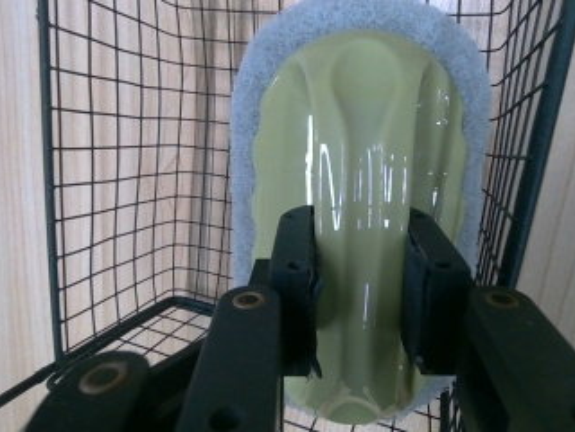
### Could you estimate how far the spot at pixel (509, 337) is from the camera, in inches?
2.4 in

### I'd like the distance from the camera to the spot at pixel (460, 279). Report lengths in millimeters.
74 mm

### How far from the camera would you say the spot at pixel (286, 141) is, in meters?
0.102 m

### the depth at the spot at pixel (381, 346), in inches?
3.5 in

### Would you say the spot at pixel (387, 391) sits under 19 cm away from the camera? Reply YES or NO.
YES

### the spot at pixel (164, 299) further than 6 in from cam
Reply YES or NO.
YES

